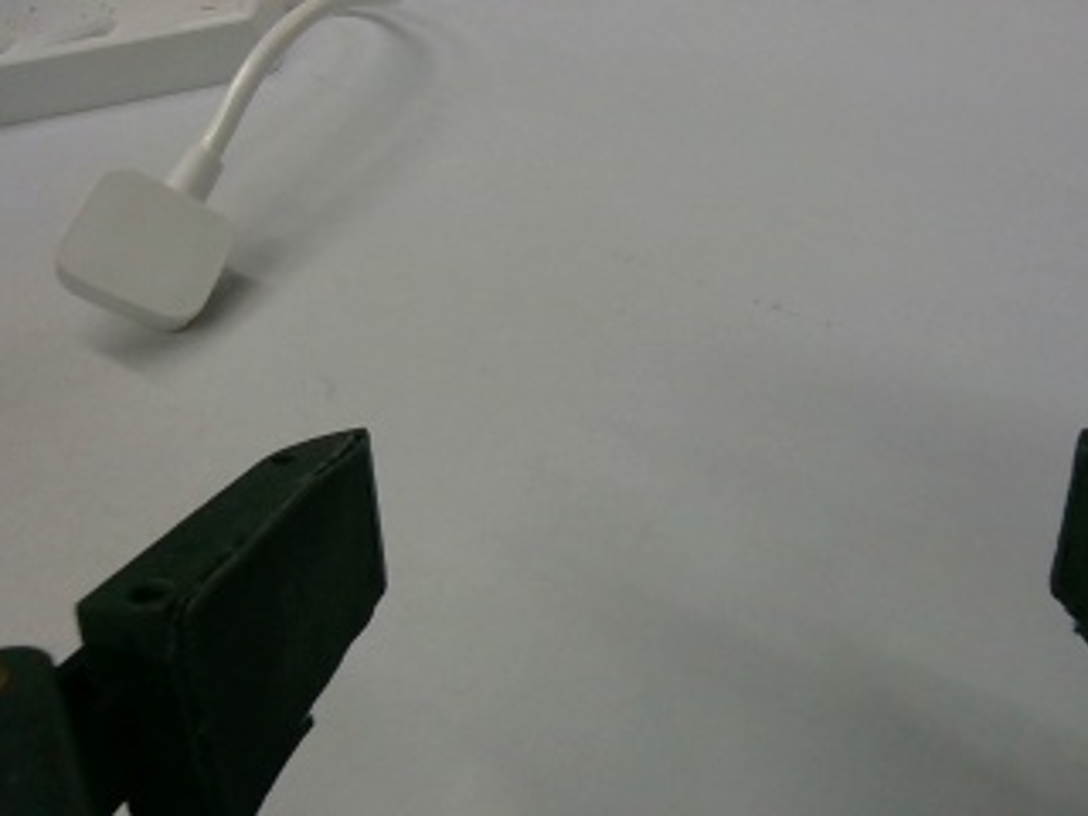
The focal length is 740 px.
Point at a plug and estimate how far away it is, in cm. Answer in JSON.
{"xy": [147, 246], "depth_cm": 20.1}
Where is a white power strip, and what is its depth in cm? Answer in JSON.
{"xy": [32, 59], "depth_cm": 31.2}
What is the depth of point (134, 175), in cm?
20.1
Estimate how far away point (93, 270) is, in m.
0.19
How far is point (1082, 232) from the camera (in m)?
0.20
